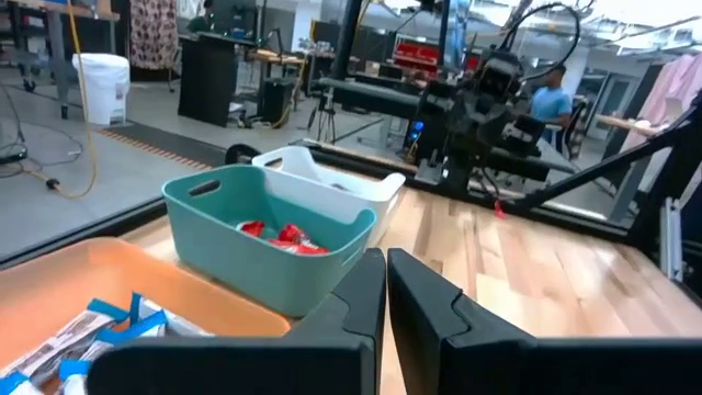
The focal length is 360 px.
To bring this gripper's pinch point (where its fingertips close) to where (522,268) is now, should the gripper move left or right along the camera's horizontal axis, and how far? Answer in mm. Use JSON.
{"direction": "right", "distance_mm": 232}

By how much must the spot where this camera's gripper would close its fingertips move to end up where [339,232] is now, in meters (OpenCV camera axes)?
(-0.027, 0.018, 0.313)

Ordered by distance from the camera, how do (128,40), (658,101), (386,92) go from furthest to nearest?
(128,40) → (658,101) → (386,92)

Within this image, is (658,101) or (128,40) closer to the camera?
(658,101)

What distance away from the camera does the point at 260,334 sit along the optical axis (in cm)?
24.2

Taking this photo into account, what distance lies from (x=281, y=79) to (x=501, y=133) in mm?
4477

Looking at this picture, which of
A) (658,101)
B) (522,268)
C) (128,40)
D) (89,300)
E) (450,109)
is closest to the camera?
(89,300)

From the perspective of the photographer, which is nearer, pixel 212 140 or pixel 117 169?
pixel 117 169

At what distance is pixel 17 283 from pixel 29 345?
1.90 inches

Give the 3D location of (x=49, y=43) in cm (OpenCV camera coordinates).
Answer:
(-292.3, -151.4, 338.4)

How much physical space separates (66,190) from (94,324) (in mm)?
2478

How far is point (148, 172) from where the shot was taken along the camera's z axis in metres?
2.632

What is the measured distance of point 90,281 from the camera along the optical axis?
275 millimetres

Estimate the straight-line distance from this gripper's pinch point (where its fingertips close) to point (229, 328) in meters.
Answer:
0.187

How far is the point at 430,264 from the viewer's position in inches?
18.50

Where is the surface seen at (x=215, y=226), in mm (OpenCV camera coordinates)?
(-122, 23, 313)

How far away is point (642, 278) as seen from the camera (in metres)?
0.550

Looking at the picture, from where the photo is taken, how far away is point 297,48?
502.6 centimetres

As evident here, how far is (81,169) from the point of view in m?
2.461

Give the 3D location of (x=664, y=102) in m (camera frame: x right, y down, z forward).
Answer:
(2.624, -0.831, 2.976)

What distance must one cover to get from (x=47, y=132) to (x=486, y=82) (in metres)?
3.722

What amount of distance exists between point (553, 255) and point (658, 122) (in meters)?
3.199

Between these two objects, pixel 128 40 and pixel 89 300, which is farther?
pixel 128 40

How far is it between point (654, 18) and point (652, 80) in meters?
0.673

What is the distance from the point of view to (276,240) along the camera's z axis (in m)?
0.403

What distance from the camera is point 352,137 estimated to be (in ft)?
15.491

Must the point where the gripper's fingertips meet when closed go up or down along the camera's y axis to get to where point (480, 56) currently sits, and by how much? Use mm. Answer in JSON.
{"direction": "up", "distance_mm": 254}
